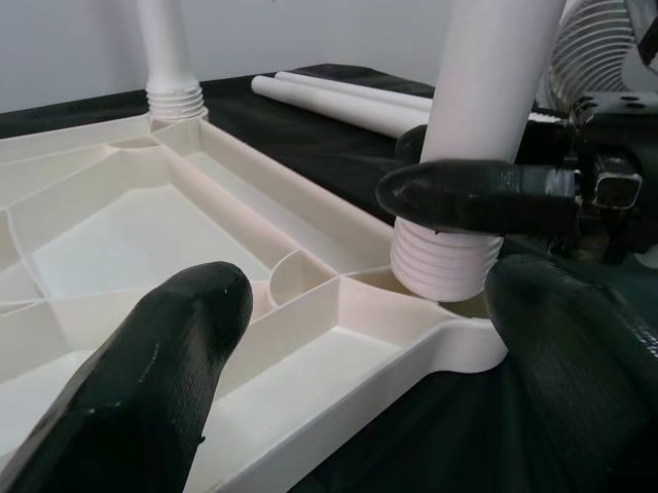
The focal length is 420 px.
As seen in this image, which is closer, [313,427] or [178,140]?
[313,427]

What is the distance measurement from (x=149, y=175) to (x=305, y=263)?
0.19 meters

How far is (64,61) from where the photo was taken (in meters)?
0.47

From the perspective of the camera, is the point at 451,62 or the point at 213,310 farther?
the point at 451,62

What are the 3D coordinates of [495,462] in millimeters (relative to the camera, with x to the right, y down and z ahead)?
(64, 86, 165)

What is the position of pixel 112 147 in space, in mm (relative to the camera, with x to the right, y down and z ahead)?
(-177, -81, 332)

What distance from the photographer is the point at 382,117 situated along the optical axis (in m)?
0.44

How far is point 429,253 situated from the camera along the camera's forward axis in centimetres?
17.2

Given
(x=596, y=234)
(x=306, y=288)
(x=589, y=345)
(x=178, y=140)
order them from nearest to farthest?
(x=589, y=345) < (x=596, y=234) < (x=306, y=288) < (x=178, y=140)

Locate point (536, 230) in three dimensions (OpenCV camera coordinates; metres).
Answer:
(0.069, -0.006, 0.141)

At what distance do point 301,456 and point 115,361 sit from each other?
107 millimetres

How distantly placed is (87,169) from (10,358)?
16.3 cm

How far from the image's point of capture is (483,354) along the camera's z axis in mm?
191

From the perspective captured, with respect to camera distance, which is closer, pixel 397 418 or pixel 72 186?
pixel 397 418

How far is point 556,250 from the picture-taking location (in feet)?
0.47

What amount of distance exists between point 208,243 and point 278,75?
1.278ft

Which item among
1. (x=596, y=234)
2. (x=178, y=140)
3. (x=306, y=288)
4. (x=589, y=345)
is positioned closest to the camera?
(x=589, y=345)

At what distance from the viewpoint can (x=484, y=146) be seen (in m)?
0.15

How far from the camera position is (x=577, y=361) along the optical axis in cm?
7.0

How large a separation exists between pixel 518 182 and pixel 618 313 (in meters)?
0.08

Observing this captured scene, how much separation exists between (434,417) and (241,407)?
0.08 m

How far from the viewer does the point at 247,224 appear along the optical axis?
0.28 meters

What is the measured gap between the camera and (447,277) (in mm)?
175
